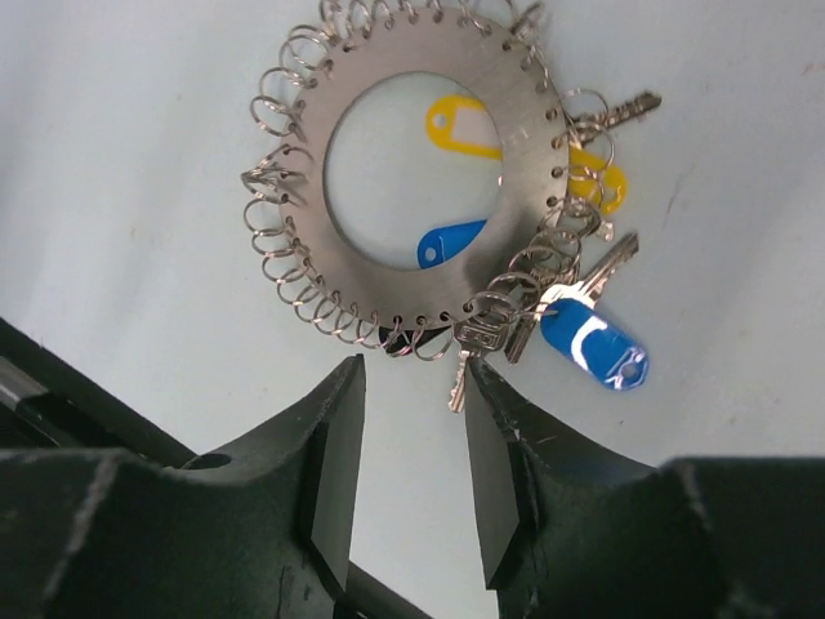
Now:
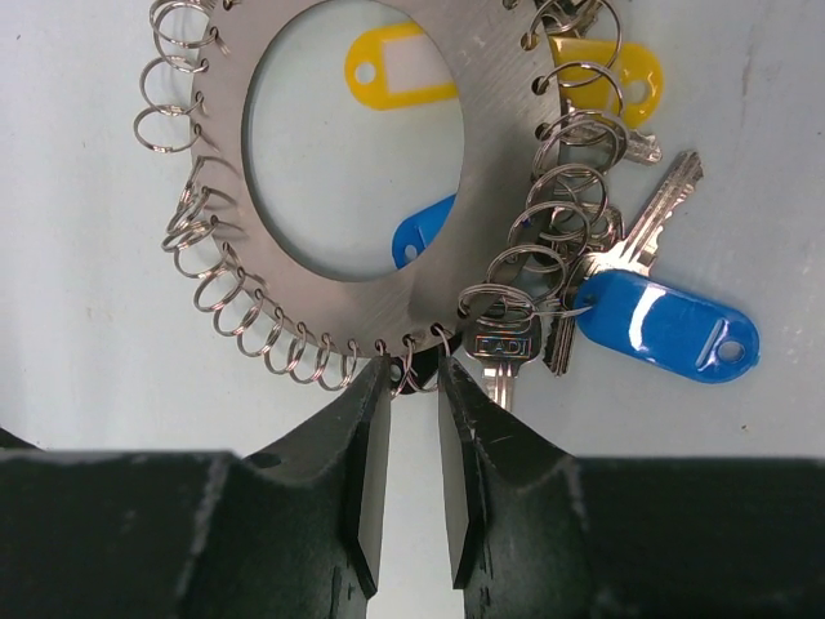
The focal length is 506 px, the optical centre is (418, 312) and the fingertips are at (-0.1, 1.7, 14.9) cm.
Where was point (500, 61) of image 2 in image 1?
[535, 149]
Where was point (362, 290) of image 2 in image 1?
[392, 277]
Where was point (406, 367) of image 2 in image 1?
[415, 339]
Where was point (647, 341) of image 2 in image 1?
[583, 352]
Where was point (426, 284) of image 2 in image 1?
[442, 283]
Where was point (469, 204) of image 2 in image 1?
[491, 234]
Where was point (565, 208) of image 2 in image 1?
[551, 253]
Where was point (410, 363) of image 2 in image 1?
[420, 336]
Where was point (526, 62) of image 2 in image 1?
[551, 155]
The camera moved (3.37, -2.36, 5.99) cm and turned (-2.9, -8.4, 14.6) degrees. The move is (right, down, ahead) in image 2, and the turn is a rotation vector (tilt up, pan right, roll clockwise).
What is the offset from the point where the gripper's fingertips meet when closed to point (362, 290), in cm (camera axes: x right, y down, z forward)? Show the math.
Match in image 1: (392, 277)
Lens distortion: small
Without the rotation = (392, 277) rotated by (2.9, 8.4, -14.6) degrees = (454, 250)
Disparity in x = 454 - 362 = 92 px
Pixels from centre = 454 - 418 = 36 px
Depth = (focal length · move right - pixels from centre · move ahead) / disparity = (506 · 3.37 - 36 · 5.99) / 92 = (1705.22 - 215.64) / 92 = 1489.58 / 92 = 16.2 cm
Right of the camera = (x - centre x) · depth / focal length = (362 - 418) · 16.2 / 506 = -1.8 cm
Down from the camera = (y - centre y) · depth / focal length = (290 - 312) · 16.2 / 506 = -0.7 cm
From the fingertips = (right, down, depth) - fingertips = (-1.8, -0.7, 16.2) - (-0.1, 1.7, 14.9) = (-1.7, -2.4, 1.3) cm
Between the fingers? no
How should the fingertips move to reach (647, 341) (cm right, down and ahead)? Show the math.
Match in image 1: (583, 352)
Lens distortion: small
Without the rotation = (583, 352) rotated by (2.9, 8.4, -14.6) degrees = (671, 273)
Disparity in y = 273 - 341 = -68 px
Pixels from centre = 273 - 312 = -39 px
Depth = (focal length · move down - pixels from centre · move ahead) / disparity = (506 · (-2.36) - (-39) · 5.99) / (-68) = (-1194.16 - (-233.61)) / (-68) = -960.55 / (-68) = 14.1 cm
Right of the camera = (x - centre x) · depth / focal length = (647 - 418) · 14.1 / 506 = 6.4 cm
Down from the camera = (y - centre y) · depth / focal length = (341 - 312) · 14.1 / 506 = 0.8 cm
From the fingertips = (right, down, depth) - fingertips = (6.4, 0.8, 14.1) - (-0.1, 1.7, 14.9) = (6.5, -0.9, -0.8) cm
Between the fingers? no
